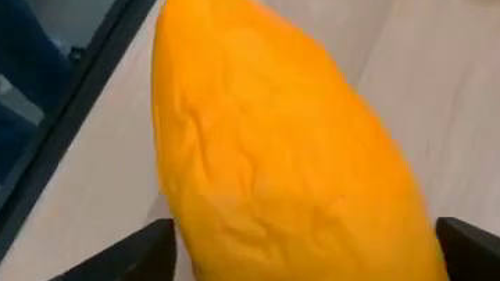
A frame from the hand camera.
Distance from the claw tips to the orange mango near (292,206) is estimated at 3.4 cm.
